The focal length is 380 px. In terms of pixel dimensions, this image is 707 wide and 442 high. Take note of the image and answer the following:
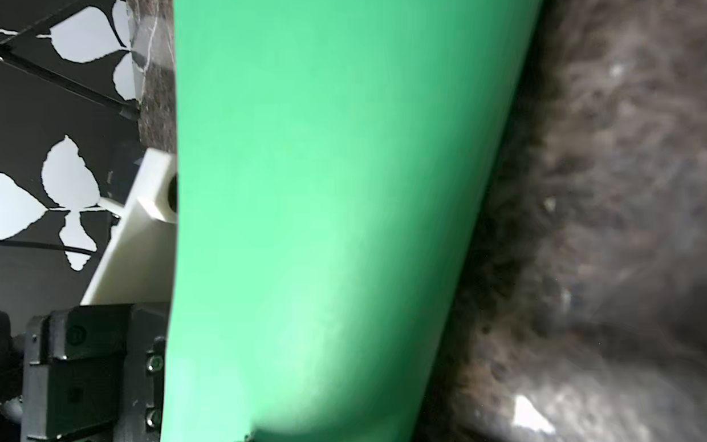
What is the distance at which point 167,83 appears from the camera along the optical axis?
0.329 m

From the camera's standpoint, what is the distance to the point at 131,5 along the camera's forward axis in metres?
0.463

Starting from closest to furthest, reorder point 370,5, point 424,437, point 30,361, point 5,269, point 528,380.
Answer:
point 370,5
point 528,380
point 424,437
point 30,361
point 5,269

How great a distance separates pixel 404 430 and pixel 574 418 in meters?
0.032

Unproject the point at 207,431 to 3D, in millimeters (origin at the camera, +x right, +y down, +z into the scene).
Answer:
(-39, 52, 97)

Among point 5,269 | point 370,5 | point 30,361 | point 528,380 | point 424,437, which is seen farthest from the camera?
point 5,269

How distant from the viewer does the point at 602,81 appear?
0.186 feet

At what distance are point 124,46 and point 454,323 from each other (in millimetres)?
682

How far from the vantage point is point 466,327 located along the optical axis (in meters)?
0.081

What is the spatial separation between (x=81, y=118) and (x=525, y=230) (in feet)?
2.217

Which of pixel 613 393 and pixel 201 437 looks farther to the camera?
pixel 201 437

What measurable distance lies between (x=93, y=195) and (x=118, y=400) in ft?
1.768

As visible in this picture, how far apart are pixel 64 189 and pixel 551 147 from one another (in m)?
0.682

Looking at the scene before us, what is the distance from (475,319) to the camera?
79mm

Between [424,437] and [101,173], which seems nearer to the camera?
[424,437]

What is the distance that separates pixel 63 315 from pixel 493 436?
0.154 meters

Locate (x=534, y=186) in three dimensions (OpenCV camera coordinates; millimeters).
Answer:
(29, -5, 66)

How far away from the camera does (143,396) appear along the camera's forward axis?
0.147 metres

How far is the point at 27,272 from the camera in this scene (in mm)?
536

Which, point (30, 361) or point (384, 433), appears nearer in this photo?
point (384, 433)

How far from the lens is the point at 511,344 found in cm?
7.3

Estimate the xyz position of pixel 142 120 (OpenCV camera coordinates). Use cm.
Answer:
(-29.9, -13.2, 52.2)

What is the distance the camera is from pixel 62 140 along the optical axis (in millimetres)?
545
